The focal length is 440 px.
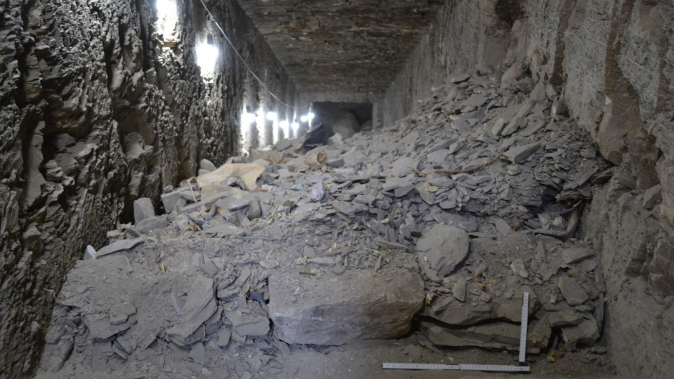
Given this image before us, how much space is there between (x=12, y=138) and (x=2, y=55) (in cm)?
48

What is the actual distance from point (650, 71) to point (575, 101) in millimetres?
940

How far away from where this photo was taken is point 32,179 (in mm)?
2883

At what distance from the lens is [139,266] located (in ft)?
11.2

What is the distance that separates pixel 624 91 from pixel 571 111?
27.2 inches

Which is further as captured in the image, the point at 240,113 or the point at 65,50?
the point at 240,113

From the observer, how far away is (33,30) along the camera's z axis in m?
2.75

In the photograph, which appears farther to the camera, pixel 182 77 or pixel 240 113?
pixel 240 113

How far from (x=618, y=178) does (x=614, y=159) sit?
16 cm

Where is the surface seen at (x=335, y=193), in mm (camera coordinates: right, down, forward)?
(-12, 41, 4000)

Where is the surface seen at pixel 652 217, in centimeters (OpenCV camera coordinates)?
(198, 18, 278)

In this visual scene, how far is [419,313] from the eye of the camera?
3252 mm

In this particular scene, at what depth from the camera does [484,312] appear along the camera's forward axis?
3.22m

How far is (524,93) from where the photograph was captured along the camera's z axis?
4.62 meters

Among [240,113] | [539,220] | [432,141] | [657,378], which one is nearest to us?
[657,378]

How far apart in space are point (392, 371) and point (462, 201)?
4.89 feet

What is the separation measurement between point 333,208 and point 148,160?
206cm

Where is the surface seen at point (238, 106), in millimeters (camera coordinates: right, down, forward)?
(-1733, -1463, 7793)

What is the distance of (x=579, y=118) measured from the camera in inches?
145

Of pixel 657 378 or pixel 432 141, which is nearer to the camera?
pixel 657 378

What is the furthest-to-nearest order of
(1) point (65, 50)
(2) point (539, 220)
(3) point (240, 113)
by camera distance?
(3) point (240, 113) → (2) point (539, 220) → (1) point (65, 50)

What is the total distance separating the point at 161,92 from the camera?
4707 mm

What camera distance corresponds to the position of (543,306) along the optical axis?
3295mm
